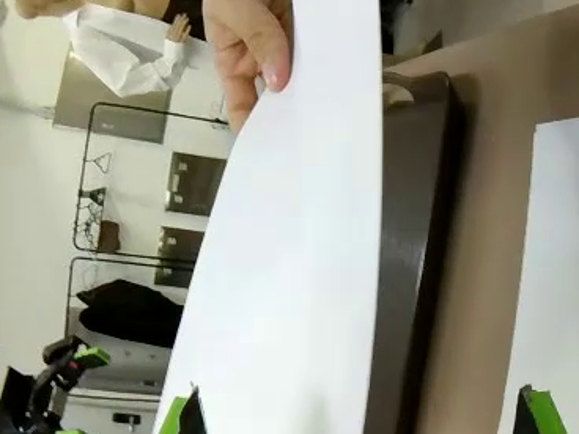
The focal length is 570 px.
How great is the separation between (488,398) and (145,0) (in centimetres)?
189.8

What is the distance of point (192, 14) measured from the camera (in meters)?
1.877

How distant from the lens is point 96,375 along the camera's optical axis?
4.309m

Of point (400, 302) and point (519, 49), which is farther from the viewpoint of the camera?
point (400, 302)

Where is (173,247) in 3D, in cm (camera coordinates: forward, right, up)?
(427.7, -88.4, -22.9)

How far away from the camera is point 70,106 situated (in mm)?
4035

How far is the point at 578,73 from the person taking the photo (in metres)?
0.342

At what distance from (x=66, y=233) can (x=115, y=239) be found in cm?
38.5

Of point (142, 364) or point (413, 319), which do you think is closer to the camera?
point (413, 319)

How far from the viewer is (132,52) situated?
1.877m

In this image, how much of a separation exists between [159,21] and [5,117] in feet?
8.722

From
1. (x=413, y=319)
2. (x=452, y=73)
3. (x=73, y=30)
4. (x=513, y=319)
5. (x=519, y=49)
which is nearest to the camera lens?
(x=513, y=319)

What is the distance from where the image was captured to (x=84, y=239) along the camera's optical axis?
4131 mm

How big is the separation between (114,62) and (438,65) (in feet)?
5.255

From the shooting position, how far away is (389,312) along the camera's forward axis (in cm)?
55.1

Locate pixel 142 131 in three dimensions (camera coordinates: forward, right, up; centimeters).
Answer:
(416.1, -111.2, 64.2)

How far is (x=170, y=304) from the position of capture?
4.091 m
